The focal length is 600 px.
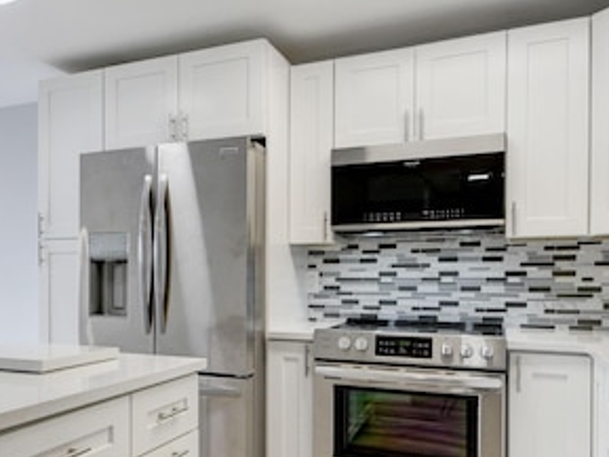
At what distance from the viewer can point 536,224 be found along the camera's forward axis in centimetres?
289

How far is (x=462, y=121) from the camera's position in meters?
2.96

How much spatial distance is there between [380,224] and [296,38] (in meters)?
1.06

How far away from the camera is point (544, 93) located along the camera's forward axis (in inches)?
113

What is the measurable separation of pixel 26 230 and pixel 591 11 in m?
3.67

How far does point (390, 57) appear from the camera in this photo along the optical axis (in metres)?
3.05

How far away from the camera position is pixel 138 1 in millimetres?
2616

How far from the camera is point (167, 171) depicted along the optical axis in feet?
9.58

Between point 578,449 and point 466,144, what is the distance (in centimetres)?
135

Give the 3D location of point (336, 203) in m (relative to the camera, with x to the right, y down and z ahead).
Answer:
(0.13, -0.12, 3.07)

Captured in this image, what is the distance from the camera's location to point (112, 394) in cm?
142

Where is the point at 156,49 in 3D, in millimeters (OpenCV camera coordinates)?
(-815, -972, 3195)

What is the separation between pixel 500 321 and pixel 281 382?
3.75 ft

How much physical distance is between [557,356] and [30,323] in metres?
3.37

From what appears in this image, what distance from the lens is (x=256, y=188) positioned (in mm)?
2895

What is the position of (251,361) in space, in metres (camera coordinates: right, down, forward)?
(-0.26, 0.63, 2.82)

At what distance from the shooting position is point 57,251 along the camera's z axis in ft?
10.5

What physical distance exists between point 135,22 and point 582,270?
8.04ft
